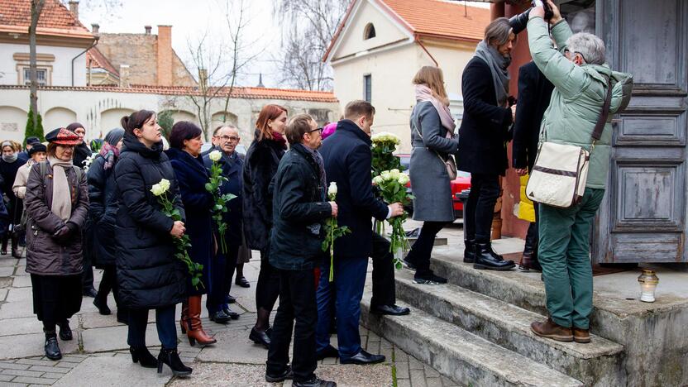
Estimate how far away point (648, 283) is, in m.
4.180
